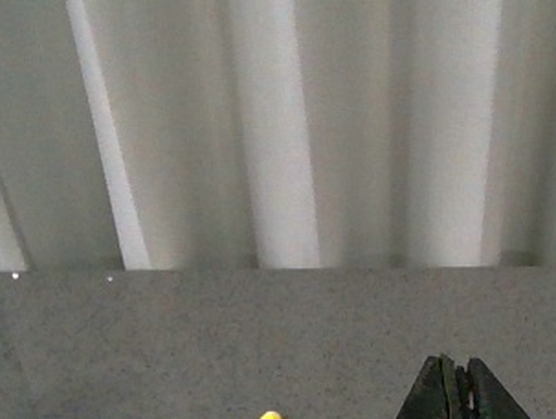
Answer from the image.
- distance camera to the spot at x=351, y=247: 66 centimeters
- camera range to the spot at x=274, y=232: 64 centimeters
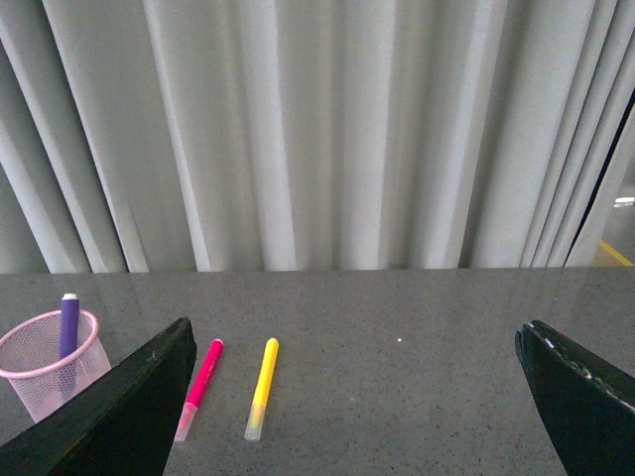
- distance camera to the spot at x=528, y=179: 57 centimeters
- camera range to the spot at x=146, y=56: 53 centimeters
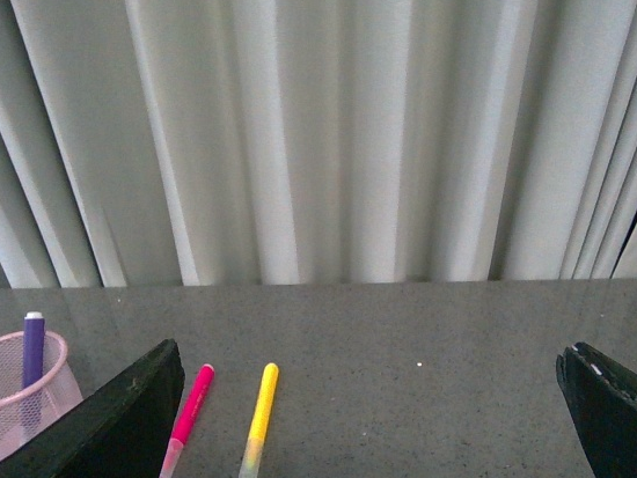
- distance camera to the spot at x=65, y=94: 53 centimeters
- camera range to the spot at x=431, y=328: 57 centimeters
